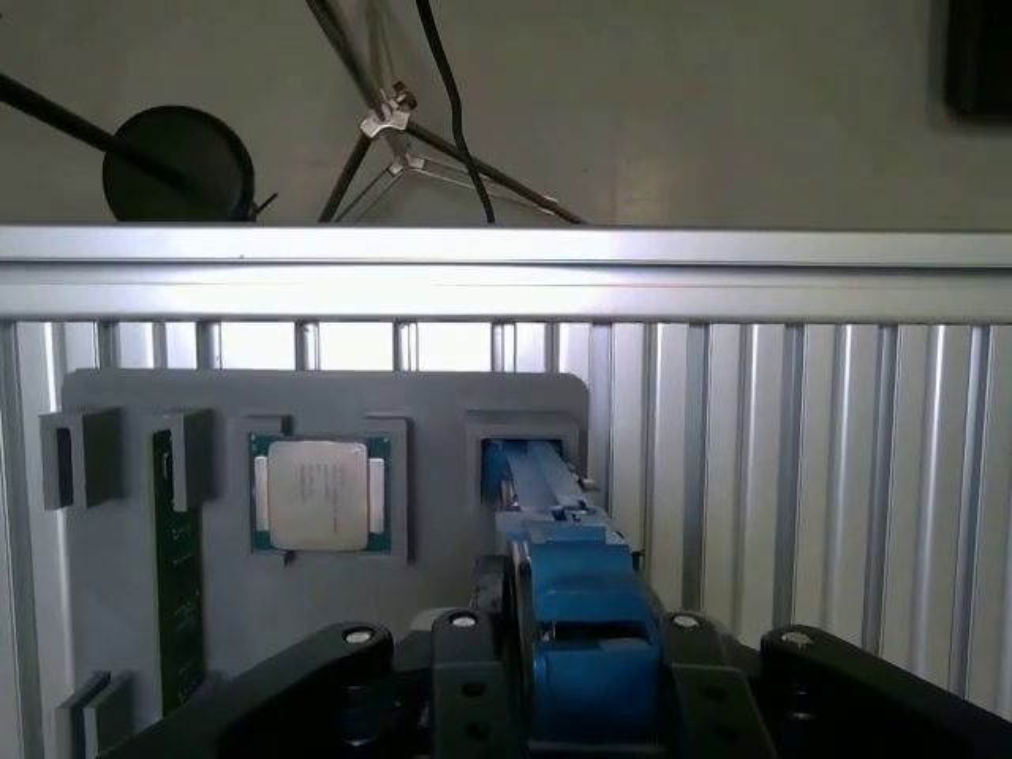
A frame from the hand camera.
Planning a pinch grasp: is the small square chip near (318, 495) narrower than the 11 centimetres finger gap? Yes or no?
yes
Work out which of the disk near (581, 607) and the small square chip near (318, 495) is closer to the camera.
the disk
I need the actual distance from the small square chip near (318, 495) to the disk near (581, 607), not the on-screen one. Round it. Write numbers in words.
fifteen centimetres
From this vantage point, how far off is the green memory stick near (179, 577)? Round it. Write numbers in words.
twenty-four centimetres
